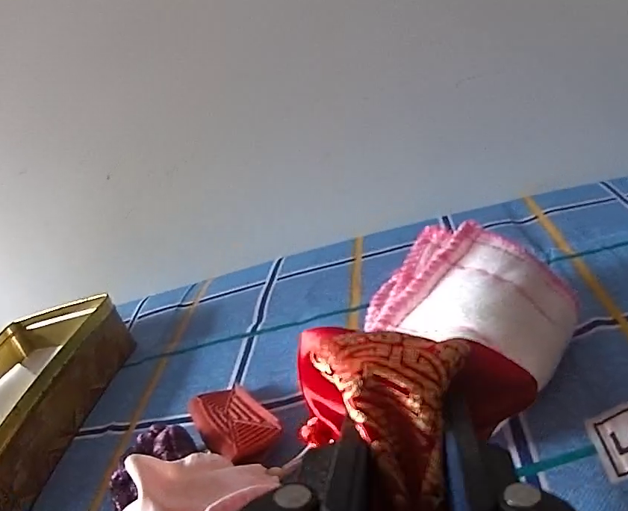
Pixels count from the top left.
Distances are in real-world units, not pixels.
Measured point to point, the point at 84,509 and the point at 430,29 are seventeen inches apart.
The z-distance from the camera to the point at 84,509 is nine inches.
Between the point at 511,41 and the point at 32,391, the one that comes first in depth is the point at 32,391.
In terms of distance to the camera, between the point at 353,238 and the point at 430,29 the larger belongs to the point at 353,238.
